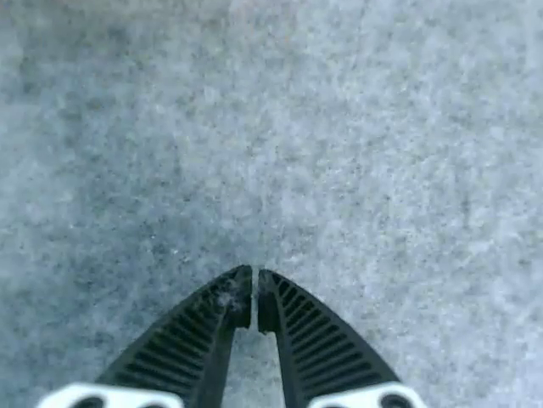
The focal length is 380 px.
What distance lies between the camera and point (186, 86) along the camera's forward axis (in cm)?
14.7

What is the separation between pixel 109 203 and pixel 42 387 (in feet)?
0.222

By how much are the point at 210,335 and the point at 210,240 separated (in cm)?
4.8

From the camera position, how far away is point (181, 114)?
14.6 centimetres

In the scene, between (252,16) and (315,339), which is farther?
(252,16)

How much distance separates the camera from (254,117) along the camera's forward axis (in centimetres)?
14.4

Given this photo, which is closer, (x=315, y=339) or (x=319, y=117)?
(x=315, y=339)

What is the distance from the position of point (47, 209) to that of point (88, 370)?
0.060 meters

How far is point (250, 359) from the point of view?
13.2 cm

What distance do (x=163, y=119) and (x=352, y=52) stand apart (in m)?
0.077

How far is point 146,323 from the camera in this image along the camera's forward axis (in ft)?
0.445

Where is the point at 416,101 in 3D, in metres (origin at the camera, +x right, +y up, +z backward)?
(0.050, 0.038, -0.143)

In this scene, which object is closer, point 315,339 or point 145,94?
point 315,339

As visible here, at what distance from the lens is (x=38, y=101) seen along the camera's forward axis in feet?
0.488

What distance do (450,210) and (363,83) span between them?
2.22 inches

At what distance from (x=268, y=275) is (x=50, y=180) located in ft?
0.301

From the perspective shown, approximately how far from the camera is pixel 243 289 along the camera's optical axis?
11.1 cm

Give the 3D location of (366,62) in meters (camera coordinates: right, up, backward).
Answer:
(0.032, 0.054, -0.146)

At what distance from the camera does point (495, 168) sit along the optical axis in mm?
139

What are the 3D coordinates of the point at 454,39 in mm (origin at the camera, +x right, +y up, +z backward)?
(66, 63, -146)

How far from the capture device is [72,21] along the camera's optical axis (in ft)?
0.503
